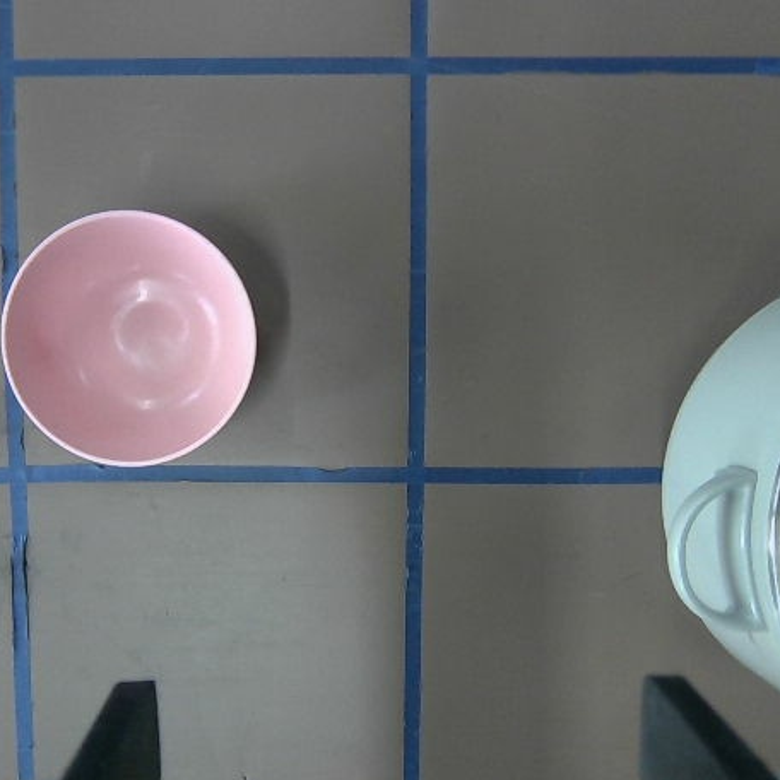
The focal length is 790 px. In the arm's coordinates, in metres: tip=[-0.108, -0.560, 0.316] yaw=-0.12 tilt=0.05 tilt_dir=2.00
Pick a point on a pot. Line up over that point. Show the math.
Pot: pixel (770, 449)
Going straight down, the gripper lands at: (367, 474)
Offset right in the picture ≈ 0.174 m
Offset up in the picture ≈ 0.028 m
Picture right, in the arm's axes = (cos(yaw), sin(yaw)) = (cos(-0.12), sin(-0.12)) = (0.993, -0.120)
Picture up, in the arm's axes = (-sin(yaw), cos(yaw)) = (0.120, 0.993)
Move = offset right * picture right + offset up * picture up = 0.174 * (0.993, -0.120) + 0.028 * (0.120, 0.993) = (0.176, 0.007) m
Target = tip + move = (-0.108, -0.560) + (0.176, 0.007) = (0.068, -0.553) m
Distance to move = sqrt(0.176^2 + 0.007^2) = 0.176 m
Already lined up (within 0.02 m)? 0.176 >= 0.02, so no
